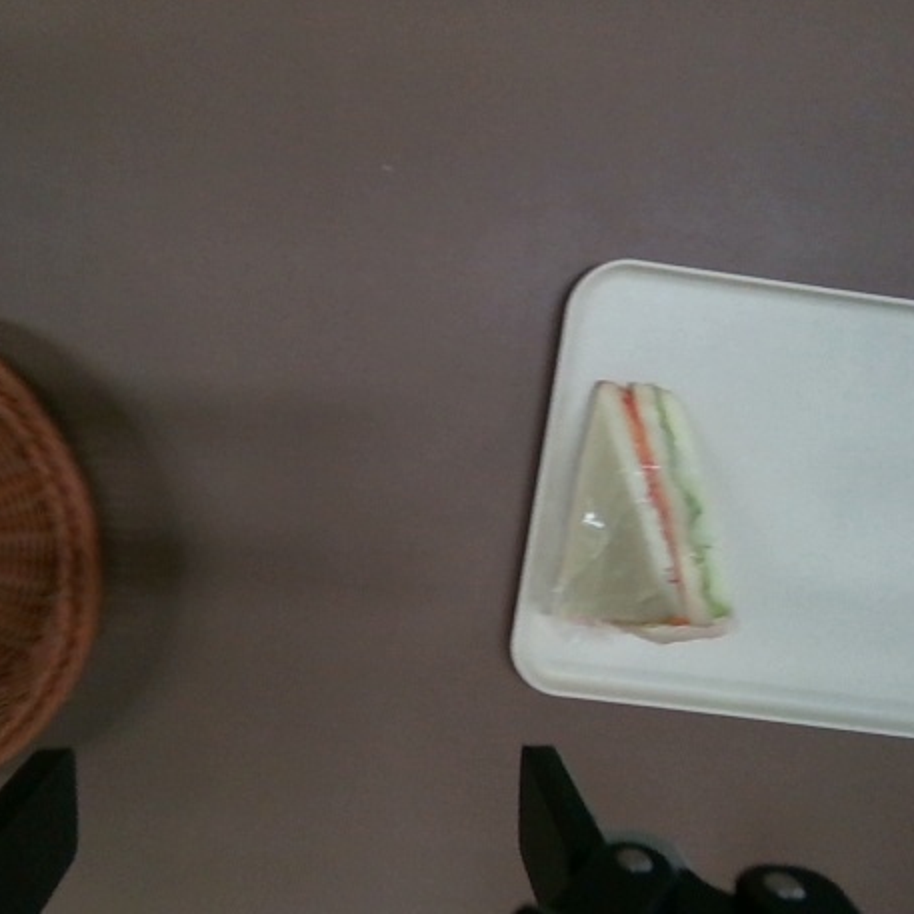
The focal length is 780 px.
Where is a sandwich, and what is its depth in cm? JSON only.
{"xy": [639, 575], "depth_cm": 44.2}
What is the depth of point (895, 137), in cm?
44.5
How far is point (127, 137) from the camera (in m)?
0.442
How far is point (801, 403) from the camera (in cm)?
46.2
